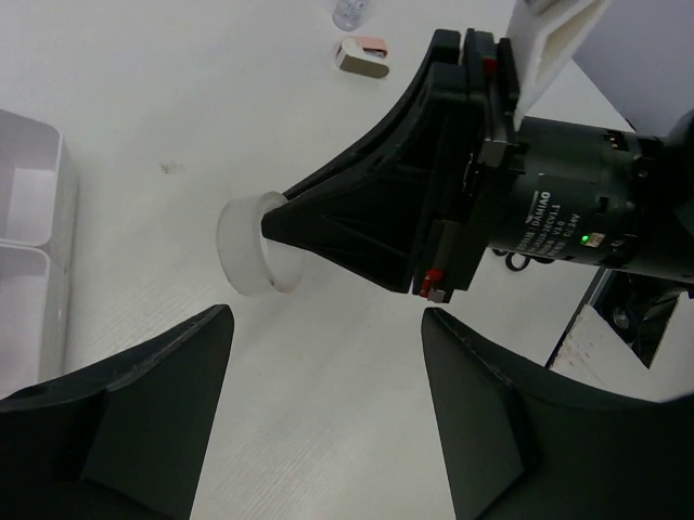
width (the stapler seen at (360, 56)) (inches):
2.3
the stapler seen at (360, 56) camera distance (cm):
48.3
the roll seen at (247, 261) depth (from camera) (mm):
195
